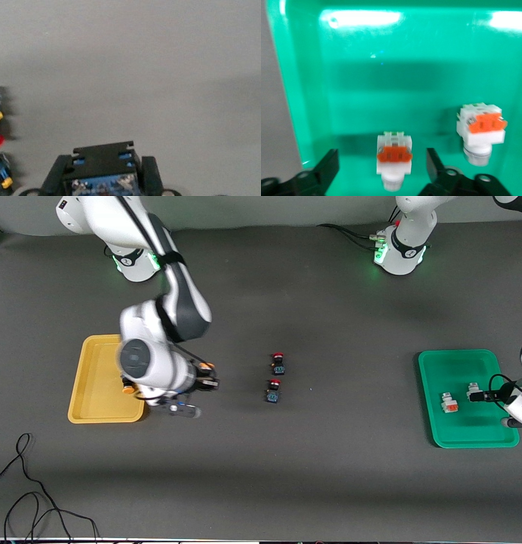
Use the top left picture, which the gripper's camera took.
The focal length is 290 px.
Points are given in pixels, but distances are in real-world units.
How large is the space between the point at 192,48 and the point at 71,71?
14.4cm

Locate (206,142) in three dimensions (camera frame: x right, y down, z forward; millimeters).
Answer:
(94, 54, 371)

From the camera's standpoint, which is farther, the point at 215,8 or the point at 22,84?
the point at 22,84

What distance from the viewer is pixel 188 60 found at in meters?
0.33

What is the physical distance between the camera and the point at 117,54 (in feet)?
1.10

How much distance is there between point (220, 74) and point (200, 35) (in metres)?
0.05

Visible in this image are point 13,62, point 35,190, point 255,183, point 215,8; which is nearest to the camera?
point 35,190

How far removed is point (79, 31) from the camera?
326 millimetres

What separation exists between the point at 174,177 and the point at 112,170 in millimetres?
283

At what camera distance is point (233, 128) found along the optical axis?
361 mm

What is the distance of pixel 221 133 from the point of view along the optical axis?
14.35 inches

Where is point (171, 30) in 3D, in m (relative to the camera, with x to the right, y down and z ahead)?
(0.045, -0.074, 0.318)

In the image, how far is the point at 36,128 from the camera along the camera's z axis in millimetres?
384

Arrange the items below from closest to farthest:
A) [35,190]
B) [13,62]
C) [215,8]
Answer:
1. [35,190]
2. [215,8]
3. [13,62]

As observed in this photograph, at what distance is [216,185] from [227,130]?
8.4cm

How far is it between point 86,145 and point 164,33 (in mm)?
177

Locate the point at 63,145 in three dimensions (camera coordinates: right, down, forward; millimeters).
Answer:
(-89, 63, 391)

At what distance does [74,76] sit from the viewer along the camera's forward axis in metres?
0.35

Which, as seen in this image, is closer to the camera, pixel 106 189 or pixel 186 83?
pixel 106 189

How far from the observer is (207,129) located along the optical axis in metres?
0.36

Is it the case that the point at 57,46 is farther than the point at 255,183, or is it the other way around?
the point at 255,183

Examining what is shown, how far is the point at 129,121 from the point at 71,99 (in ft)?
0.25

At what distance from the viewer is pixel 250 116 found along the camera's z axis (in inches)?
13.87
